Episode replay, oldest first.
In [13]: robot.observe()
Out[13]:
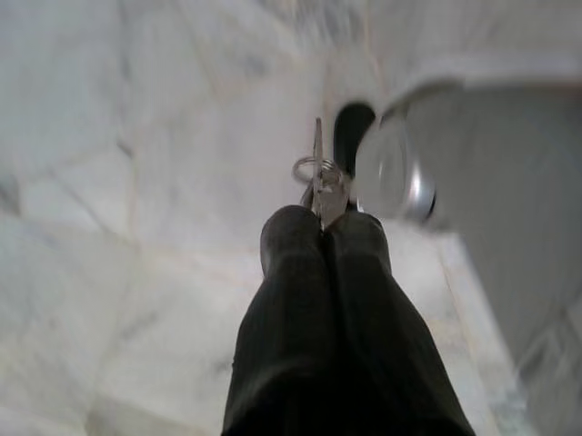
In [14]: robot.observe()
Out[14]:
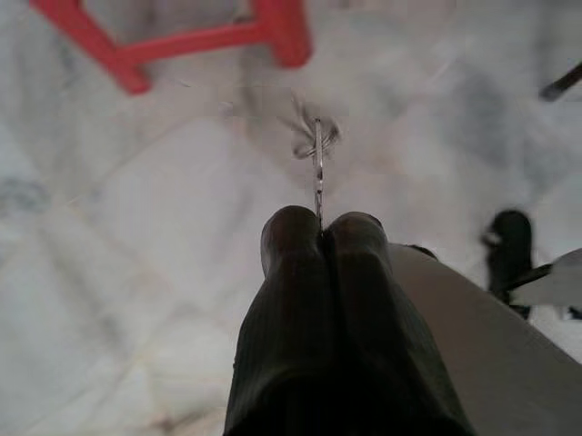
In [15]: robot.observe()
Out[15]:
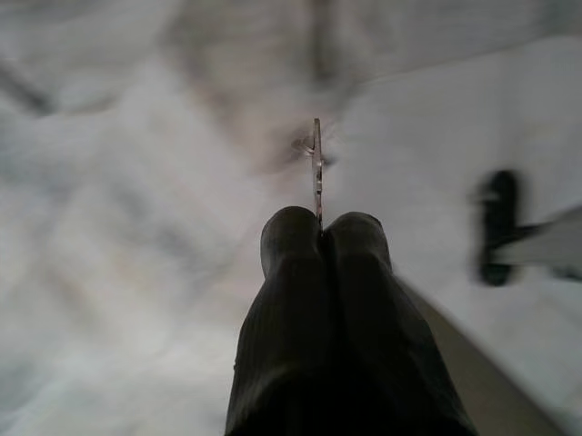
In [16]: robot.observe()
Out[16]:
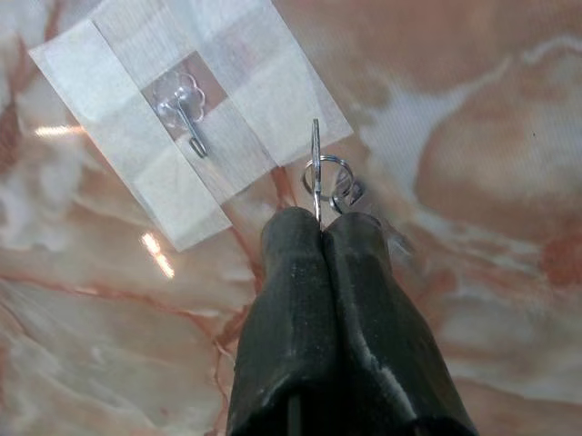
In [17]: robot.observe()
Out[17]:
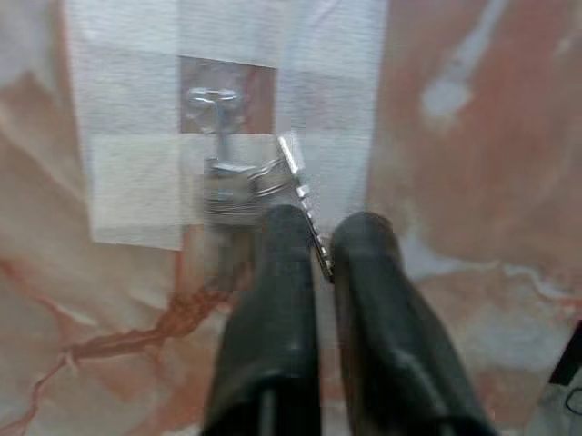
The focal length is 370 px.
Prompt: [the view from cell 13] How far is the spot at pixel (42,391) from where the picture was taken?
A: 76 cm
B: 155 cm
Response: A

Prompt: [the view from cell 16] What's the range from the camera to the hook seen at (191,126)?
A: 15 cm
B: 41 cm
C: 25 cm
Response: A

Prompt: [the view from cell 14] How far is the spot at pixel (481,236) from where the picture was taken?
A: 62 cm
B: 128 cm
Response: A

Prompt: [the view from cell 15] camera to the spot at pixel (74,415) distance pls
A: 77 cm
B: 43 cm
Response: A

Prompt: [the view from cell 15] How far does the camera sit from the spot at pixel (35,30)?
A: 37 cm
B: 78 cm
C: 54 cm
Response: B

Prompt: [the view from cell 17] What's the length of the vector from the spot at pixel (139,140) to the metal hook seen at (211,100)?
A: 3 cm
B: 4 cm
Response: A

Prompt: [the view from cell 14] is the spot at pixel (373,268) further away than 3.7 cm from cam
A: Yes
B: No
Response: A

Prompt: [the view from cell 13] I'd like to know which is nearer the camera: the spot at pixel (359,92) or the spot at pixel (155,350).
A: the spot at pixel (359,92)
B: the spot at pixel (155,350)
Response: A

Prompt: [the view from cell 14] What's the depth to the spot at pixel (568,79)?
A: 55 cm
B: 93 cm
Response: A

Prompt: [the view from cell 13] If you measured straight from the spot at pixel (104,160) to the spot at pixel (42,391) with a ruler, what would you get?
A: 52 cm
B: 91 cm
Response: A

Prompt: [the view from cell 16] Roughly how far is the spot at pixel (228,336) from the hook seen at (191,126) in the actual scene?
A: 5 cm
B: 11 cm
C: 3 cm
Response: B

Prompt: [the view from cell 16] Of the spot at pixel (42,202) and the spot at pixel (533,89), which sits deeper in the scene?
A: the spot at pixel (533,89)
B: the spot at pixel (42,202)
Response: B

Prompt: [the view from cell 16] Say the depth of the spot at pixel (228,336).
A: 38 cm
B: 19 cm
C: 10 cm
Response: B

